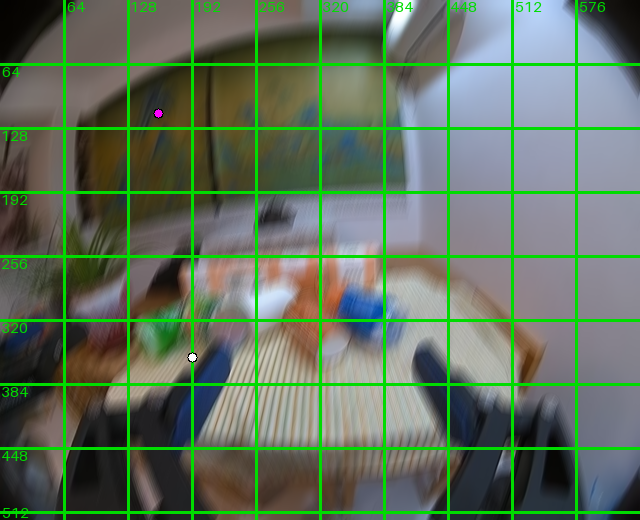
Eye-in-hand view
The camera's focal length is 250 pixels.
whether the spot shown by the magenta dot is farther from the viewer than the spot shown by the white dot yes
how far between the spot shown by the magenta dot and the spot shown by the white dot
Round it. 2.26 meters
